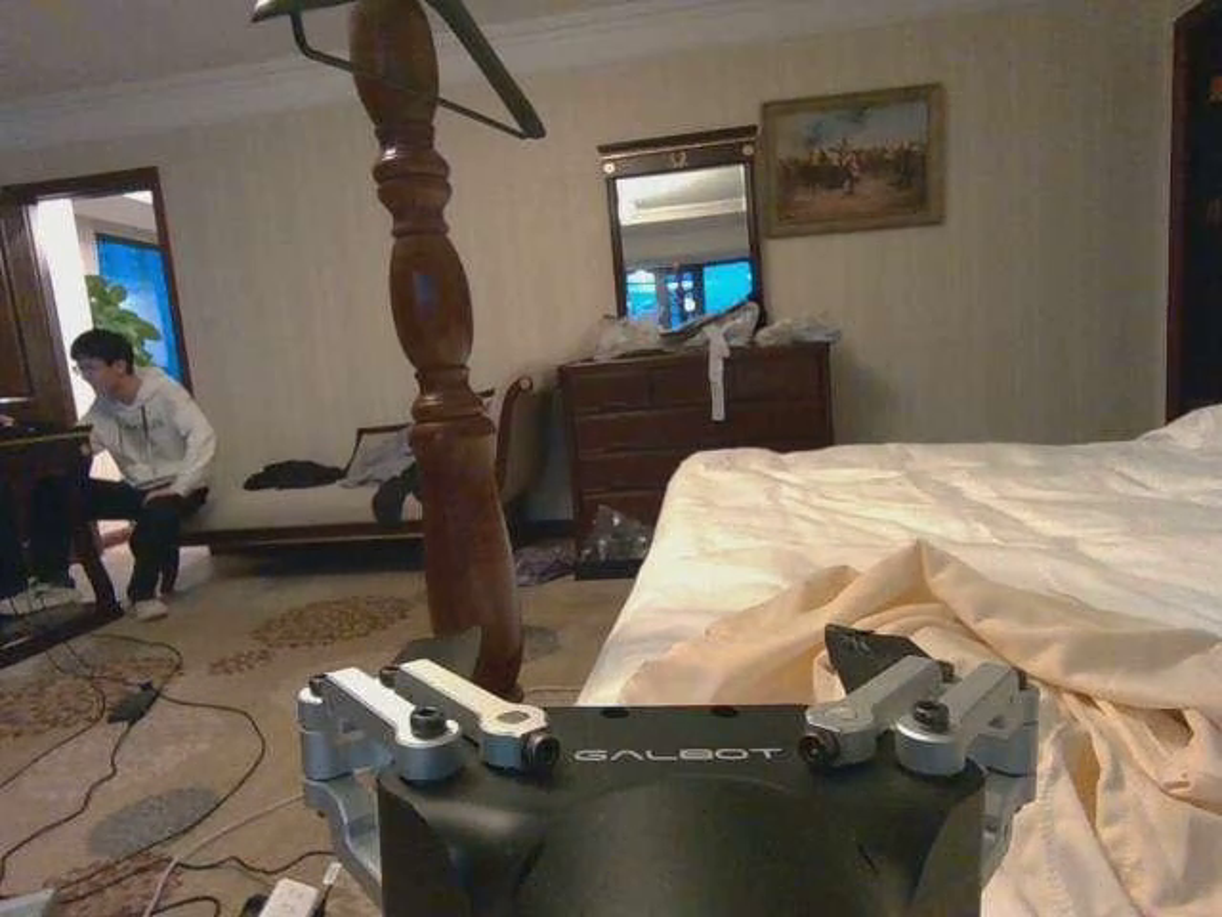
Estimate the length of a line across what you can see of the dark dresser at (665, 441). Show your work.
True span ≈ 115.4 cm
Edge pixels: (569, 452), (831, 423)
Span in the image = sqrt((831 - 569)^2 + (452 - 423)^2) = 264 px
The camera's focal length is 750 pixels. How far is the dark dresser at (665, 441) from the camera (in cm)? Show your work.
Distance from the camera = focal length * true span / span in the image = 750 * 115.4 / 264 = 327.8 cm
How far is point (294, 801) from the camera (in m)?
1.624
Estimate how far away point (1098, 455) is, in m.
1.504
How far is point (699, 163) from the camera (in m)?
3.575
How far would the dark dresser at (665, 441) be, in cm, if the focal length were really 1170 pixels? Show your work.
Distance from the camera = focal length * true span / span in the image = 1170 * 115.4 / 264 = 511.4 cm
